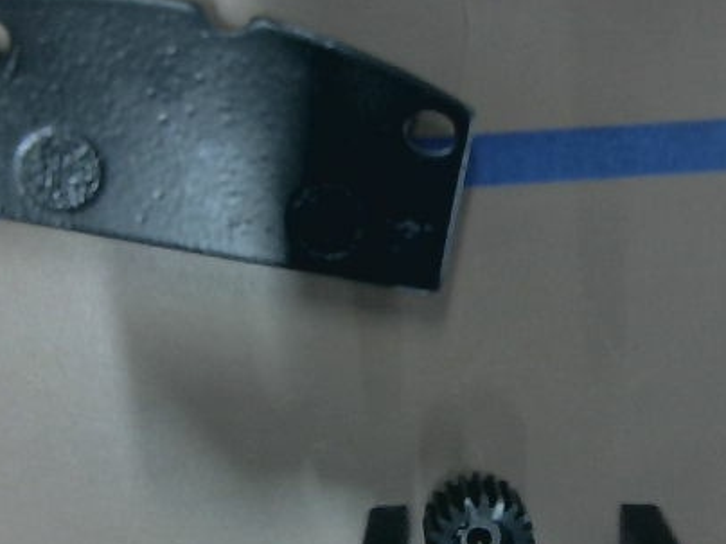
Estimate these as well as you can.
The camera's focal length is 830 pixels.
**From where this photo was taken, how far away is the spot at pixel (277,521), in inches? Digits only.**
6.8

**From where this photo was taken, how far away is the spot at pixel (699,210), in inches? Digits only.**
6.3

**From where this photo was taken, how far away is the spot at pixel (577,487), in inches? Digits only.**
6.8

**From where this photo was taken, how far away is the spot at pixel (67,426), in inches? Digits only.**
6.6

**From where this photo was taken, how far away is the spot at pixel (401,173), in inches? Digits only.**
5.8

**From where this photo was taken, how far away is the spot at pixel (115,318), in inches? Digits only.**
6.4

